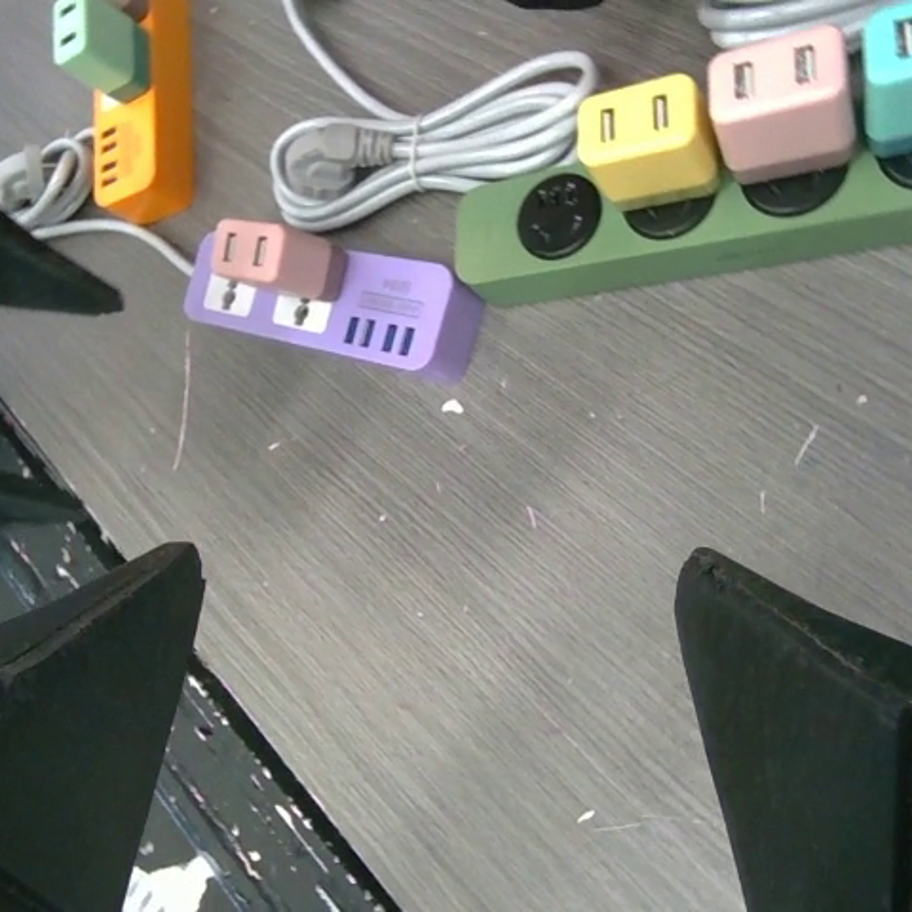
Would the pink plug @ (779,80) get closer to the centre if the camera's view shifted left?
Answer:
no
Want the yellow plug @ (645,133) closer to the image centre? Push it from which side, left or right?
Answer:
right
